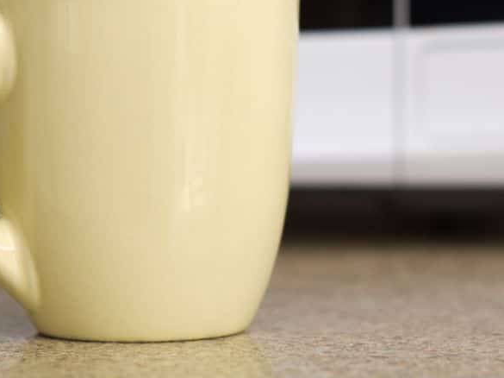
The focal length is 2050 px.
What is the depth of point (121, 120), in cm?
55.2
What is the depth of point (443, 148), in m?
0.746
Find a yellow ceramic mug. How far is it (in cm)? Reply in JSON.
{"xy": [116, 122], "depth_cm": 55.2}
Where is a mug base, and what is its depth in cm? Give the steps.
Pixel: (140, 338)
Endpoints: (39, 334), (245, 328)
Apparent size = √((245 - 39)² + (334 - 328)²) = 206 px
Real size ≈ 5.7 cm
Depth = focal length · real size / apparent size = 2050 · 5.7 / 206 = 56.7 cm
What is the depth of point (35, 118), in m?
0.556
